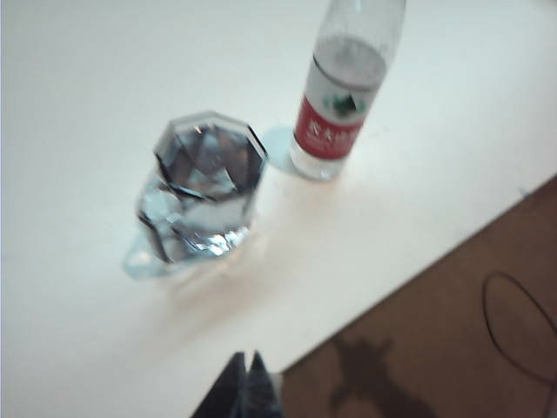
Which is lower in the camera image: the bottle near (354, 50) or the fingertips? The fingertips.
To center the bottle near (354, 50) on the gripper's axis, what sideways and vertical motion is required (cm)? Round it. Right by 6 centimeters, up by 4 centimeters.
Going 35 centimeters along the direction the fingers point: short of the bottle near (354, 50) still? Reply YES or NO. NO.
